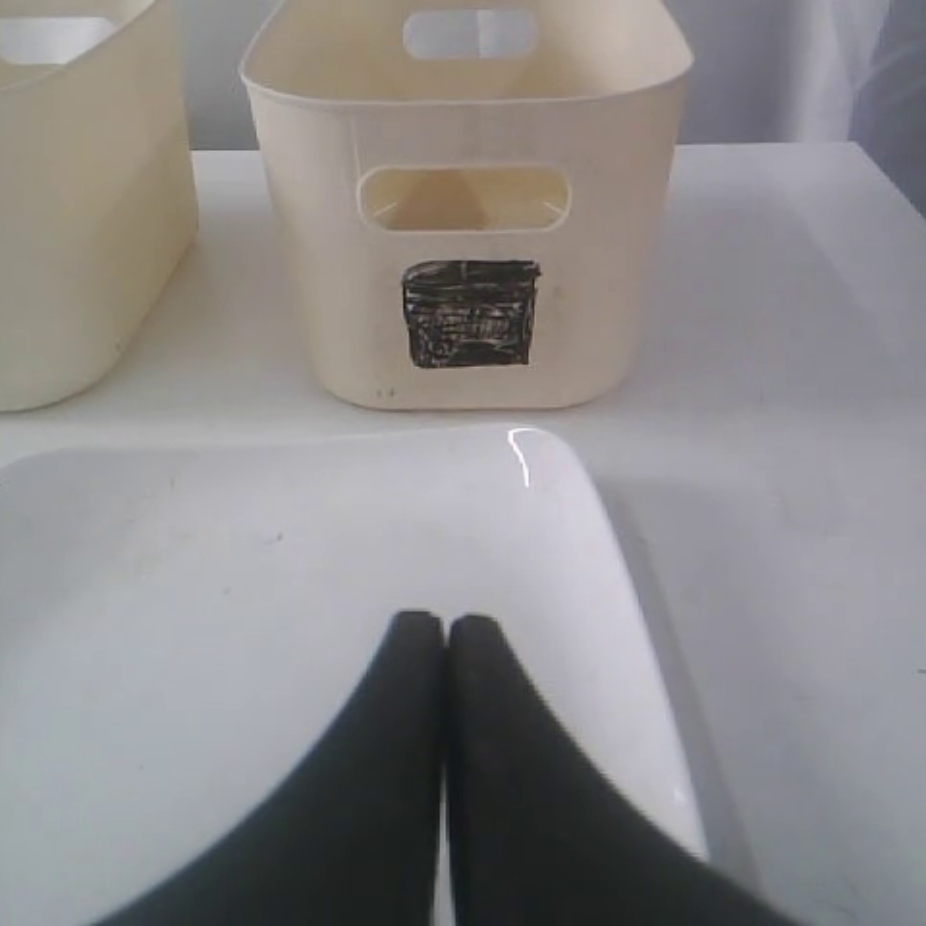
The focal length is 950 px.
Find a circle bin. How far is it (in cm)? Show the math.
Location: (494, 232)
Opposite edges: (276, 204), (662, 204)
Apparent span = 662 − 276 = 386 px
Physical span ≈ 15.2 cm
Depth = focal length × physical span ÷ apparent span = 950 × 15.2 ÷ 386 = 37.4 cm
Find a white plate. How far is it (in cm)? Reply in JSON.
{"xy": [139, 631], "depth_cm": 34.4}
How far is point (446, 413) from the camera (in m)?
0.448
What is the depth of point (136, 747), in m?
0.305
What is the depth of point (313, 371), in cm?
48.4
